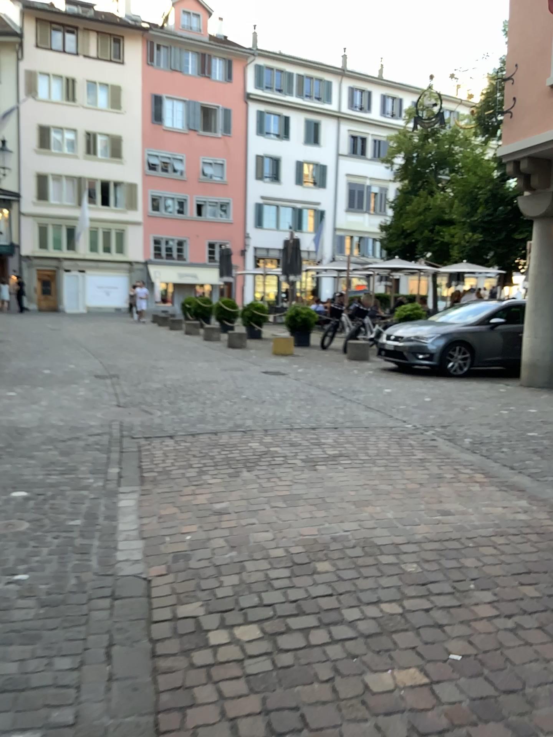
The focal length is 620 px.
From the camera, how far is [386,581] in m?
2.75

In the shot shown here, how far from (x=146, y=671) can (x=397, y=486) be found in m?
2.36

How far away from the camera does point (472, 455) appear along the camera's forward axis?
16.3 feet

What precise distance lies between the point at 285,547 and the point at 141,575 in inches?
28.5

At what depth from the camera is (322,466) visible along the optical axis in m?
4.63

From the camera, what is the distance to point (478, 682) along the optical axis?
204cm

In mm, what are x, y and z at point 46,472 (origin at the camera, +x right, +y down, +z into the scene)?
(-1653, 806, 4461)

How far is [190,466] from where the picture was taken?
15.2 feet

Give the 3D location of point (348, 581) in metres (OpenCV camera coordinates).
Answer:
(0.33, 0.98, 2.75)

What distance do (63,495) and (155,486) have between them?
585mm

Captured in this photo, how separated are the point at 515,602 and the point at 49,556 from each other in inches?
85.2

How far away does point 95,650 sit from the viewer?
226 cm

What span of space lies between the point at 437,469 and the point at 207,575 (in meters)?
2.30

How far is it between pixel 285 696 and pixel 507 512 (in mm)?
2143

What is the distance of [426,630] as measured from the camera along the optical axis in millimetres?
2354

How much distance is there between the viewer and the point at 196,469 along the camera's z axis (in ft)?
15.0

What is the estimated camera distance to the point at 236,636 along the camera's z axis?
2332mm

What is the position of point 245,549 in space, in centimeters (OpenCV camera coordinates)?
(-15, 95, 310)
